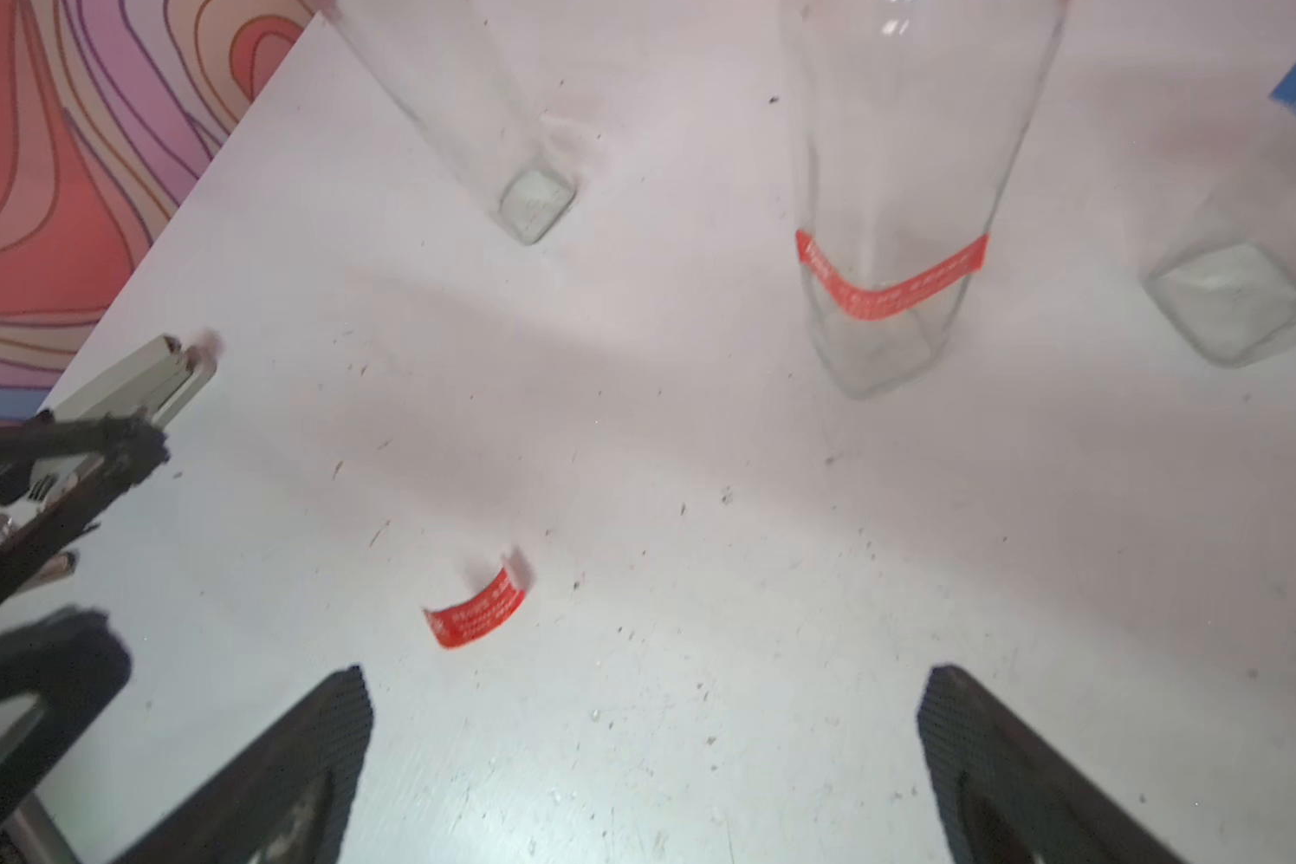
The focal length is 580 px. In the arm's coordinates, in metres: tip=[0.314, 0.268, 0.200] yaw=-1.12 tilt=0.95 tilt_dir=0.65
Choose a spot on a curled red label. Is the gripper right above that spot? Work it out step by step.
Curled red label: at (466, 620)
Spot straight below the gripper: (766, 686)
Gap right in the picture ≈ -0.154 m
Gap up in the picture ≈ 0.027 m
Picture right, in the arm's axes = (cos(yaw), sin(yaw)) = (cos(-1.12), sin(-1.12)) = (0.436, -0.900)
Picture up, in the arm's axes = (-sin(yaw), cos(yaw)) = (0.900, 0.436)
Move = gap right × picture right + gap up × picture up = -0.154 × (0.436, -0.900) + 0.027 × (0.900, 0.436) = (-0.043, 0.150) m
Target = tip + move = (0.314, 0.268) + (-0.043, 0.150) = (0.271, 0.418) m
Length of the move = √((-0.043)² + 0.150²) = 0.156 m
Lined up (within 0.02 m)? 0.156 ≥ 0.02, so no
